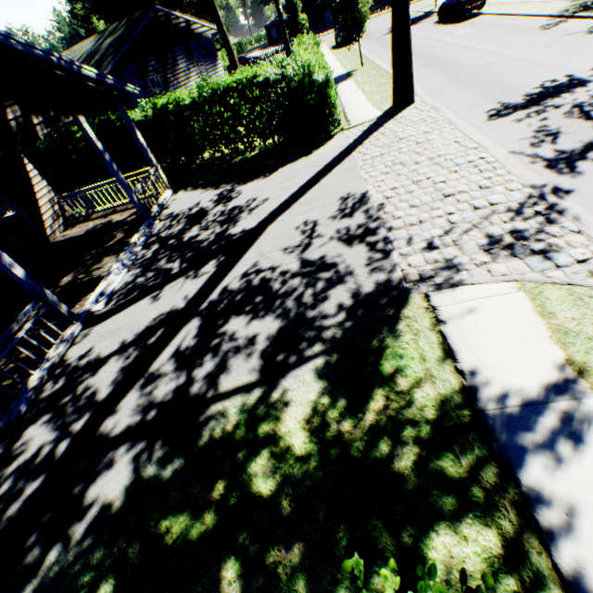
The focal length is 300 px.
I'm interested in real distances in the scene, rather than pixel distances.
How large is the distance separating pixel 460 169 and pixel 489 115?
3740 mm

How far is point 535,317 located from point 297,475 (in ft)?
13.0

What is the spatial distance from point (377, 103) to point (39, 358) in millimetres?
15582

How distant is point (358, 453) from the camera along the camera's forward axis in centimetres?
373

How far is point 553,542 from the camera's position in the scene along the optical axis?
2695 millimetres

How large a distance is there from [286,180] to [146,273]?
559cm

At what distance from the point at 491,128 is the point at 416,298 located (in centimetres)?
741

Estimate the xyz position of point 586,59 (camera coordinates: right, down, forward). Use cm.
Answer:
(1039, -850, 1064)

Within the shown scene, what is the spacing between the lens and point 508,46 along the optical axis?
14.5 meters

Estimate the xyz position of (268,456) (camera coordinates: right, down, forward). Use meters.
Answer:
(-0.38, 2.16, 4.01)

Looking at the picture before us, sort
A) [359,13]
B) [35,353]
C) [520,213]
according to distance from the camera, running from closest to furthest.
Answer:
[520,213] → [35,353] → [359,13]

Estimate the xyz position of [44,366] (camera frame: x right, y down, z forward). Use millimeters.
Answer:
(-5445, 1514, 6418)

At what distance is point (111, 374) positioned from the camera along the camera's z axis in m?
5.95

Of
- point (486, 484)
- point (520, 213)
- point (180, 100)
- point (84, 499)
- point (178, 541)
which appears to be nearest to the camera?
point (486, 484)

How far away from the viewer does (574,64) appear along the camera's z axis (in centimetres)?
1063

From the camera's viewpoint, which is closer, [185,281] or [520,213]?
[520,213]

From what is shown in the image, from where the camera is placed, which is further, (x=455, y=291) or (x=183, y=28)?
(x=183, y=28)

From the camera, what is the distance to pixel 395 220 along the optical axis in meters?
6.98

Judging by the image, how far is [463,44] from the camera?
17453 millimetres

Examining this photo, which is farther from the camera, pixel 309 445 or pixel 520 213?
pixel 520 213

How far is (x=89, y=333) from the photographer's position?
718cm

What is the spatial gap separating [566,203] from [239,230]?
24.9 feet

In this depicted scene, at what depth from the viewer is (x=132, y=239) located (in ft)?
32.8
